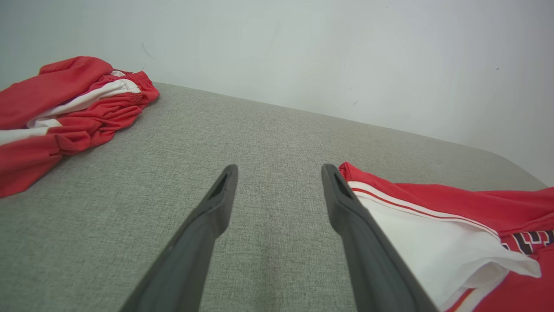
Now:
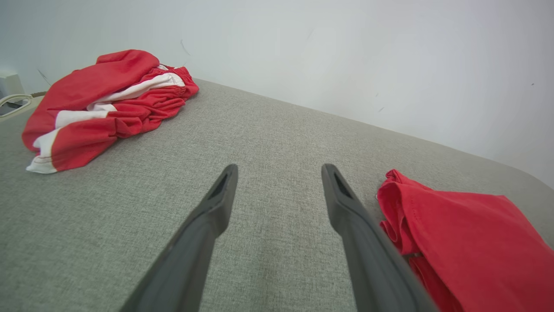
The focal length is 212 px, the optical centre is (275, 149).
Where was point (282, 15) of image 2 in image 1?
[247, 12]
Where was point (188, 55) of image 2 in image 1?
[150, 57]
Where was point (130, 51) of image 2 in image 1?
[78, 58]
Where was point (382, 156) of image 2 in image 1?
[355, 151]
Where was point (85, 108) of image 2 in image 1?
[25, 125]
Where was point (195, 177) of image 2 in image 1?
[151, 192]
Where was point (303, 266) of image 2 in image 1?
[272, 279]
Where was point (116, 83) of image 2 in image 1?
[59, 95]
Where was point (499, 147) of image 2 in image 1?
[469, 132]
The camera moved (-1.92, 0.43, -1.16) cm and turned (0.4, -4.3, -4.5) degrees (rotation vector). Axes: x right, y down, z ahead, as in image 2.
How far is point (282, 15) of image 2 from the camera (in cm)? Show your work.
Match in image 1: (247, 12)
Lens distortion: small
Corrected for the turn = (247, 12) rotated by (-0.4, 4.3, 4.5) degrees = (274, 14)
Parallax in x = 274 − 282 = -8 px, too small to triangulate
Depth ≈ 49.2 cm
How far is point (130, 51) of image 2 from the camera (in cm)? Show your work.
Match in image 1: (78, 58)
Lens distortion: too large to triangulate
Depth ≈ 28.8 cm
